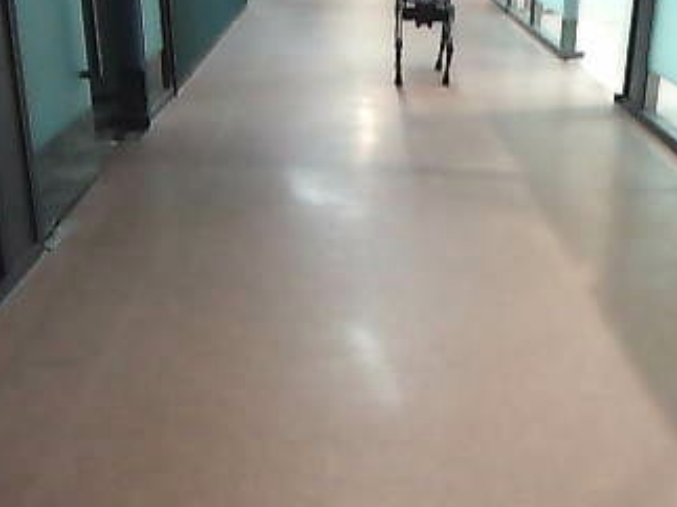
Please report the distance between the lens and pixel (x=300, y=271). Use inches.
106.3 in
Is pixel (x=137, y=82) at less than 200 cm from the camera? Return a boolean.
false
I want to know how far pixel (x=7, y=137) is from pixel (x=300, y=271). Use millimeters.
834 mm
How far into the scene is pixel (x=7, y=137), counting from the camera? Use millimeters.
2567 mm
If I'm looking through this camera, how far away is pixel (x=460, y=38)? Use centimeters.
617.8 cm
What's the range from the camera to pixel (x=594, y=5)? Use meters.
5.356 m
